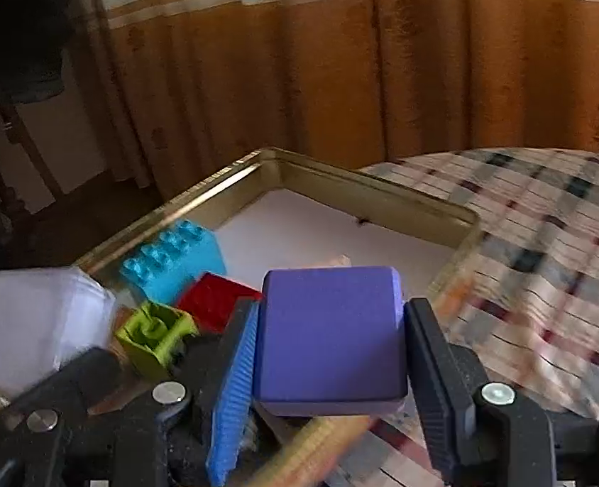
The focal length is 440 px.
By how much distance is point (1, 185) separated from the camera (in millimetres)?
1222

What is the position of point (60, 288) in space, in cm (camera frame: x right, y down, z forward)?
(-9.1, 1.9, 14.9)

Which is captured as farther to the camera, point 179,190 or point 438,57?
point 179,190

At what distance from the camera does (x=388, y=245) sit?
0.301 meters

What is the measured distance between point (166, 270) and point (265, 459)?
13.0 cm

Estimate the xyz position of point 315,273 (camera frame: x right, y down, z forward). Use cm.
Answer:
(0.4, 0.8, 11.9)

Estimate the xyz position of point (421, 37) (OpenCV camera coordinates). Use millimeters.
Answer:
(204, -343, 653)

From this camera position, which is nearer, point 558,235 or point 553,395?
point 553,395

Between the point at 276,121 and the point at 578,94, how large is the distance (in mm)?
640

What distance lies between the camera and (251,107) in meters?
1.004

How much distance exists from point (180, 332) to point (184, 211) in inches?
5.00

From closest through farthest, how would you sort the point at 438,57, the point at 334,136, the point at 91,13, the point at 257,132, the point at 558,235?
the point at 558,235 < the point at 438,57 < the point at 334,136 < the point at 257,132 < the point at 91,13

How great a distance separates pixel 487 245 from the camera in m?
0.302

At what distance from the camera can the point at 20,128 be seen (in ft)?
3.585

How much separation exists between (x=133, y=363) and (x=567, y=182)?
0.364 metres

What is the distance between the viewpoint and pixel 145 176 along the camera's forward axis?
63.67 inches

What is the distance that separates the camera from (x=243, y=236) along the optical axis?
340 millimetres

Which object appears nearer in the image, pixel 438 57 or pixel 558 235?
pixel 558 235

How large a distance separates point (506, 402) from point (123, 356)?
0.221 meters

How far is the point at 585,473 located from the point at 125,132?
166.5cm

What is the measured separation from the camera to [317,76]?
710 mm

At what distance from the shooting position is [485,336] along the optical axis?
244mm

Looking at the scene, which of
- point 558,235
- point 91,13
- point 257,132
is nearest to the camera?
point 558,235
